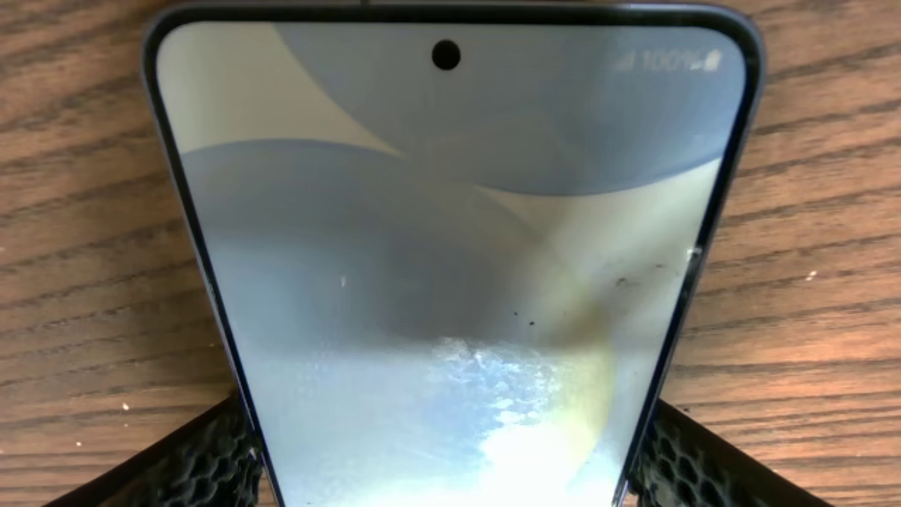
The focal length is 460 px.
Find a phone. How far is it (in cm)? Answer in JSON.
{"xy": [452, 164], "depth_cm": 6.0}
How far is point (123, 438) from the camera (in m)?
0.103
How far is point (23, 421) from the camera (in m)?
0.101
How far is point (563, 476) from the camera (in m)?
0.091
